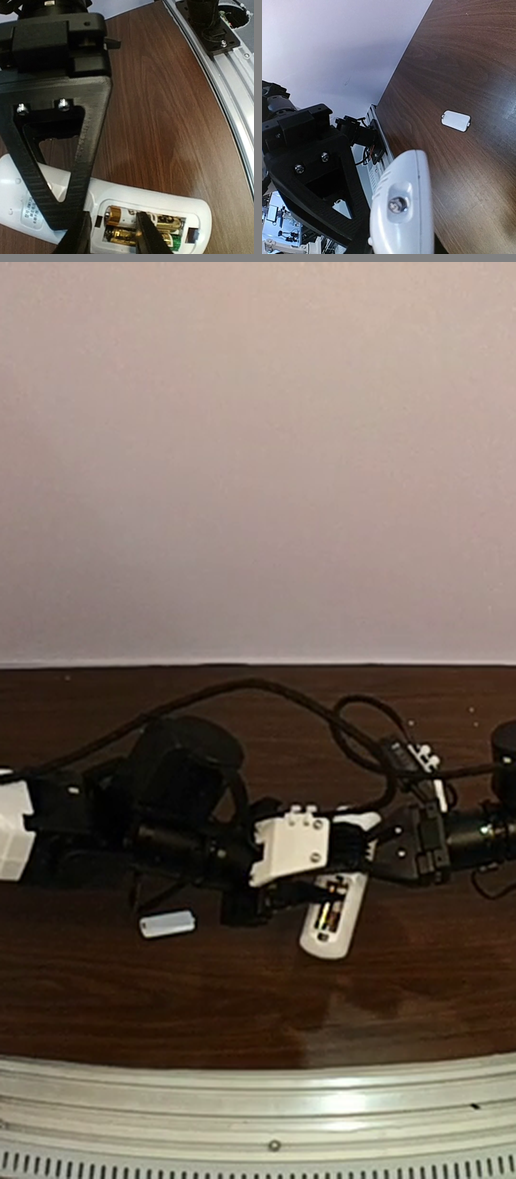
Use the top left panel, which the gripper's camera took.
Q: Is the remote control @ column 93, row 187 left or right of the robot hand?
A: left
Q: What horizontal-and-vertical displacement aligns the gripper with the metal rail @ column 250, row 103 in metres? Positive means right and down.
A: +0.202, +0.000
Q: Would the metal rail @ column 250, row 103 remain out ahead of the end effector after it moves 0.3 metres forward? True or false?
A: false
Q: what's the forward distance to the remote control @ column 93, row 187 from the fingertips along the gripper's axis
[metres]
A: 0.015
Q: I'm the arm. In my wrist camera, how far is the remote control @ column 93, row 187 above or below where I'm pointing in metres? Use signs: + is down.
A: -0.009
